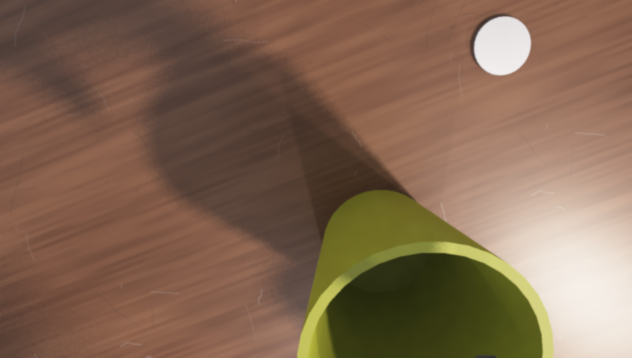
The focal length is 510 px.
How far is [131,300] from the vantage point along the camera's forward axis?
0.761 ft

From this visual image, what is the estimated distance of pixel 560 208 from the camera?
8.90 inches

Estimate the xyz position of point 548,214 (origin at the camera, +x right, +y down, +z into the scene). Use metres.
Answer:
(0.104, 0.016, 0.227)

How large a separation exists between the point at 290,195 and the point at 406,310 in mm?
69

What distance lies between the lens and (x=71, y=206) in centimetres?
22.1

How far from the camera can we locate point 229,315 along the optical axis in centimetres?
23.5

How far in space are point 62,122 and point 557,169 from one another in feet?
0.69

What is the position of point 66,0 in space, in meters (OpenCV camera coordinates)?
(-0.098, -0.070, 0.200)

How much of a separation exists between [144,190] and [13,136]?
0.189 ft

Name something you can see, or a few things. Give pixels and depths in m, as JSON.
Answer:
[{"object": "coin", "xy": [501, 45], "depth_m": 0.207}, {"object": "cup", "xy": [416, 290], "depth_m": 0.221}]

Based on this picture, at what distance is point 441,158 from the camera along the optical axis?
0.22 metres

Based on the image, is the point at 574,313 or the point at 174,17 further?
the point at 574,313

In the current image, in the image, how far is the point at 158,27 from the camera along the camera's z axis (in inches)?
8.02

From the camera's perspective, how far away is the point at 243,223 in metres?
0.22

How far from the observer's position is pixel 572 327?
0.24 m

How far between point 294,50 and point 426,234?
103mm

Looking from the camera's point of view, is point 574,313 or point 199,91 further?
point 574,313

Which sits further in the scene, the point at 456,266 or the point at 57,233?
the point at 57,233
